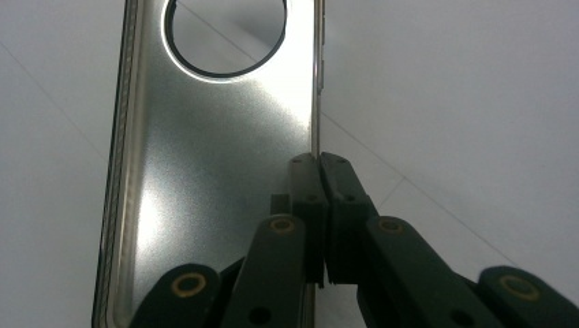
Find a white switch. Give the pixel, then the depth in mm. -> Not found
Locate the case with one point. -> 212,156
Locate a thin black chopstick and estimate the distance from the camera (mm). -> Not found
At what distance from the camera does the spot at 168,249 appear in mm? Leave out the unit. -> 94
Is the spot at 48,264 less than 67 millimeters away from where the picture was taken? (Y/N) -> N
